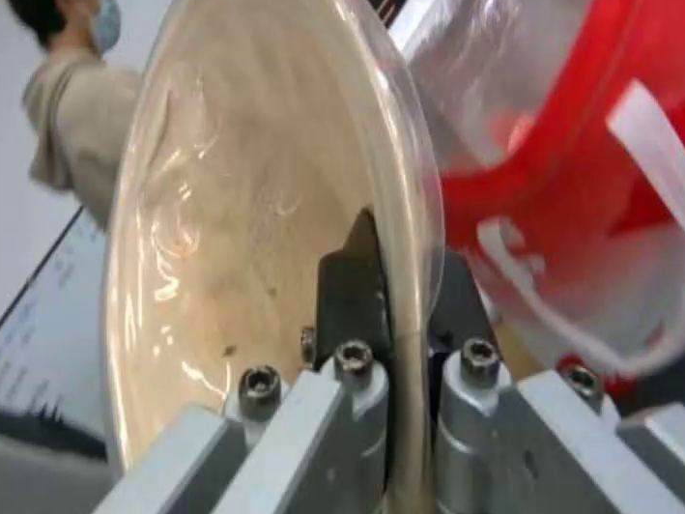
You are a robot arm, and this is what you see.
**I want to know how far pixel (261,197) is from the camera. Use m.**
0.195

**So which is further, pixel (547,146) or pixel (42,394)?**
pixel (42,394)

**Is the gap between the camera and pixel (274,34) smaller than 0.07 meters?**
no

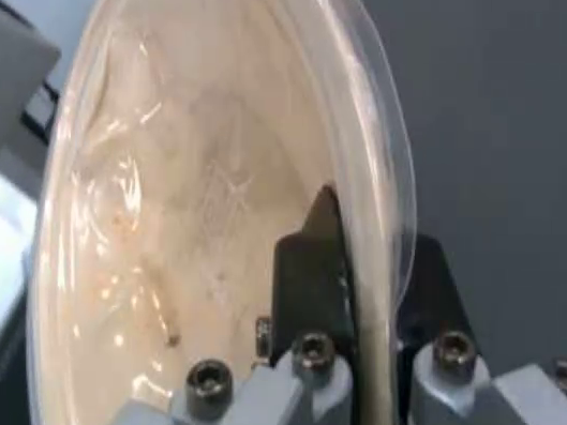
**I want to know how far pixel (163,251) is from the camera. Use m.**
0.202

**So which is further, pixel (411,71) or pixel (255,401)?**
pixel (411,71)

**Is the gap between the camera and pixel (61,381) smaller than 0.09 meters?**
no

